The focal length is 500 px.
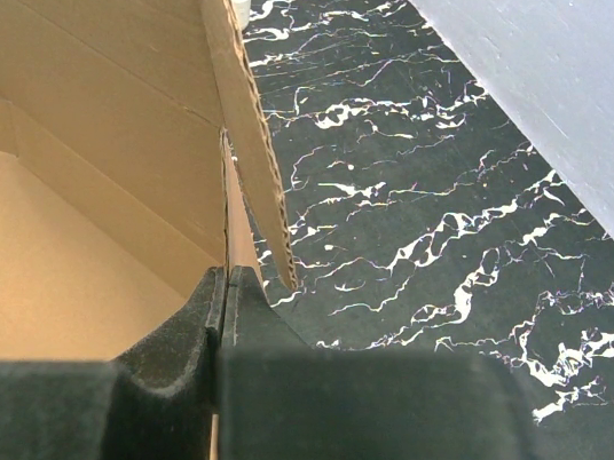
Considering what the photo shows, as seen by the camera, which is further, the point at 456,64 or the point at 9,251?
the point at 456,64

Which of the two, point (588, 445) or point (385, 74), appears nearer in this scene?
point (588, 445)

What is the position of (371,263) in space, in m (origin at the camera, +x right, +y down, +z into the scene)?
(0.055, 0.029, 0.441)

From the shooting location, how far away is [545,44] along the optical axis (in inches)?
19.49

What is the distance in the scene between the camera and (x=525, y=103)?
1.758ft

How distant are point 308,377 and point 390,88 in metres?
0.543

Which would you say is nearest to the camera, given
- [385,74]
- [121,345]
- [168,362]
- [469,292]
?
[168,362]

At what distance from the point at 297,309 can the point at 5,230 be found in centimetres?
25.3

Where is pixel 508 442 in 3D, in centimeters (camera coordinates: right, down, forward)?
(1.2, 1.3, 3.2)

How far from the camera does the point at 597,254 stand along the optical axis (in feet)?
1.598

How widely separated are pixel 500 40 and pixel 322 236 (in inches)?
11.49

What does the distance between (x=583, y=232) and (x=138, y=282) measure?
0.412m

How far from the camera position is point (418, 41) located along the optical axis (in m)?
0.586

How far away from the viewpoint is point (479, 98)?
1.830 feet

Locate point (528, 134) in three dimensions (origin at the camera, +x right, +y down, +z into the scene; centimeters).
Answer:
(23.1, -10.1, 54.4)

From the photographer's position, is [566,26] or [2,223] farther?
[566,26]

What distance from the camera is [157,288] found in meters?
0.388

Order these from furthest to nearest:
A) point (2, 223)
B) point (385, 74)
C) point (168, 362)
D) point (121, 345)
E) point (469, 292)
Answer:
point (385, 74) > point (469, 292) > point (2, 223) > point (121, 345) > point (168, 362)

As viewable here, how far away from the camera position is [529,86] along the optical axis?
0.526 m

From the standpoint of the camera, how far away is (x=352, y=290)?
426mm

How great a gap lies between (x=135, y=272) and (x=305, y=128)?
0.725ft

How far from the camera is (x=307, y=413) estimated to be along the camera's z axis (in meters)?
0.031

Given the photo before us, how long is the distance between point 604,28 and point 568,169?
136mm
